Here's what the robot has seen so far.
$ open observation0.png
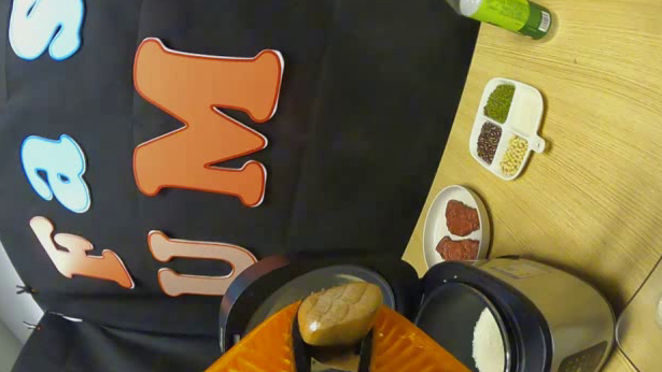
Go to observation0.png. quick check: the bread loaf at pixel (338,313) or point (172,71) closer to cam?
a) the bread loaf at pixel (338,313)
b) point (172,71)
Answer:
a) the bread loaf at pixel (338,313)
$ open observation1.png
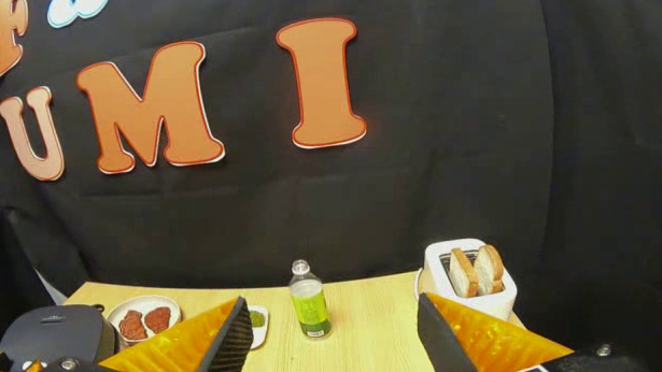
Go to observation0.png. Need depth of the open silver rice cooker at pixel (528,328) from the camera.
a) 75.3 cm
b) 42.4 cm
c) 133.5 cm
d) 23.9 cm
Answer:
d) 23.9 cm
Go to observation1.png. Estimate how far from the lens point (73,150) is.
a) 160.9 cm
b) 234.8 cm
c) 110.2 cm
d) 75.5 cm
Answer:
d) 75.5 cm
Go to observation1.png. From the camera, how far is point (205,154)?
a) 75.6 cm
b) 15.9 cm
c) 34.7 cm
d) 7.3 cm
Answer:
a) 75.6 cm
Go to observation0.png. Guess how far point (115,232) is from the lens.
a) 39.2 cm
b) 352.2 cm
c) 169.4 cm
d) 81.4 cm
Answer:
d) 81.4 cm
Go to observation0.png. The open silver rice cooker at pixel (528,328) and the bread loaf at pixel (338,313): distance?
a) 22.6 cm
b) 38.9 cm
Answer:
a) 22.6 cm
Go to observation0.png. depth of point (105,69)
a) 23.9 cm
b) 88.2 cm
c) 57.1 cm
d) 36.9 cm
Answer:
c) 57.1 cm
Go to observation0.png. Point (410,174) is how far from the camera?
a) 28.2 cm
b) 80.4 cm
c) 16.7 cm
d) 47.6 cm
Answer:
b) 80.4 cm
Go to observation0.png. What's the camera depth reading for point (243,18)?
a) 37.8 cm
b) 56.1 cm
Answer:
b) 56.1 cm
